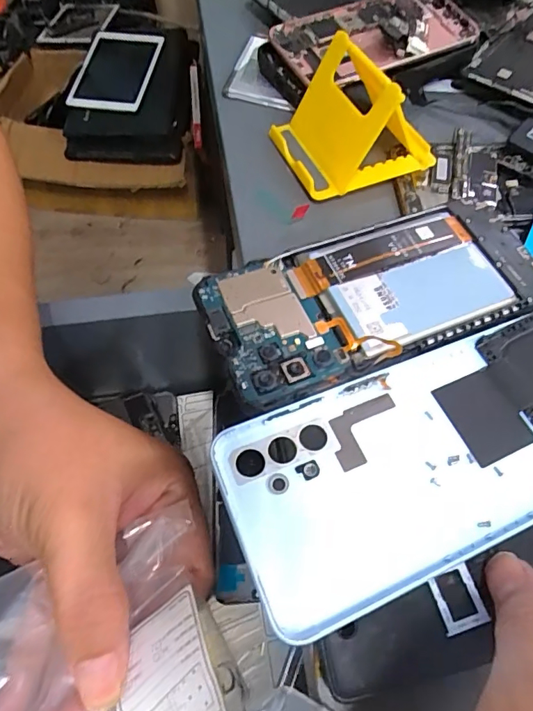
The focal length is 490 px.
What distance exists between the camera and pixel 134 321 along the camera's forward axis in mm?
302

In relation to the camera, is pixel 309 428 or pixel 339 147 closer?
pixel 309 428

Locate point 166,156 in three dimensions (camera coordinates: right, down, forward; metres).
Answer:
(-0.214, -0.431, 1.077)

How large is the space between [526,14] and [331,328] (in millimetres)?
321

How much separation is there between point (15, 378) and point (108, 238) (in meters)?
1.086

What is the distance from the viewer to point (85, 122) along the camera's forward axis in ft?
3.650

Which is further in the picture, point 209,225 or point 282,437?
point 209,225

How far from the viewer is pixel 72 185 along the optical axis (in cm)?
114.1

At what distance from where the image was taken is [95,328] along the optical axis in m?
0.303

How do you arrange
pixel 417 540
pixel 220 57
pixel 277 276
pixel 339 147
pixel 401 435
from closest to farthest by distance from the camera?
1. pixel 417 540
2. pixel 401 435
3. pixel 277 276
4. pixel 339 147
5. pixel 220 57

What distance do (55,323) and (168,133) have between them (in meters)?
0.903

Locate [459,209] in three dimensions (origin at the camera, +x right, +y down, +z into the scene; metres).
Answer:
(0.100, -0.076, 0.244)

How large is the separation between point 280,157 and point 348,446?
18.9cm

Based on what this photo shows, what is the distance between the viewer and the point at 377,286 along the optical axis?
8.57 inches

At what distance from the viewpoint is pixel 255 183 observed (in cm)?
28.8

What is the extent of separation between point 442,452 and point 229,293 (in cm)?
11.2

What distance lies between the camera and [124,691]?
0.575 feet

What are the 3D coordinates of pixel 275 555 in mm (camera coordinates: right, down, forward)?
(3, 68, 166)

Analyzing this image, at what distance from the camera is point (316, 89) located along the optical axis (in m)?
0.289

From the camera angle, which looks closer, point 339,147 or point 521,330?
point 521,330

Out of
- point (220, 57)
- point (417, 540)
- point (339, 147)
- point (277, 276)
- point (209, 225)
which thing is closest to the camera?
point (417, 540)

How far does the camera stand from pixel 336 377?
198 millimetres

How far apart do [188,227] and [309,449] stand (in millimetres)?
1126
